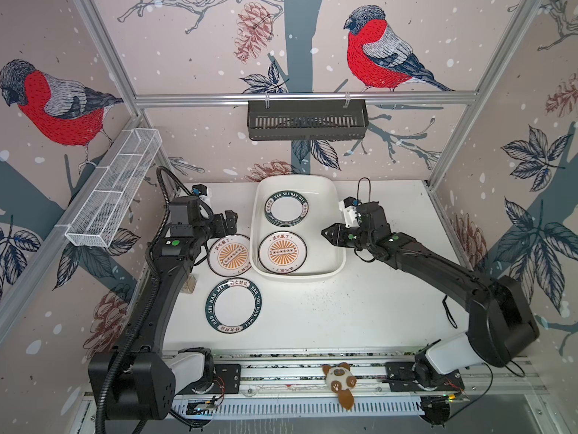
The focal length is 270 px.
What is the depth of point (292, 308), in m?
0.89
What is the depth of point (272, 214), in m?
1.09
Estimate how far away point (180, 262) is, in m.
0.53
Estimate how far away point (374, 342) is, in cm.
81.2
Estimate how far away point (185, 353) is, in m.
0.64
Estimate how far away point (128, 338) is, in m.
0.41
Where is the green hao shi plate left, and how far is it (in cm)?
(233, 305), 87.6 cm
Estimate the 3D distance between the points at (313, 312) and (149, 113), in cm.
92.0
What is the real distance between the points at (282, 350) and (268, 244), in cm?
35.9
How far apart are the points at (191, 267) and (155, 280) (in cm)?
8.9
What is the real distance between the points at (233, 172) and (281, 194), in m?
0.25
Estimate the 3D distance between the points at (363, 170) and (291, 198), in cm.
35.7
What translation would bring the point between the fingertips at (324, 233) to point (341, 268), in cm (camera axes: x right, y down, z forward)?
5.4, 11.5, 1.0
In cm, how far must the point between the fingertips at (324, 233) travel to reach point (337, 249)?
15.4
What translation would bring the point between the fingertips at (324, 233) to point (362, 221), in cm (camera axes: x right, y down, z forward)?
7.5, -4.6, -16.9
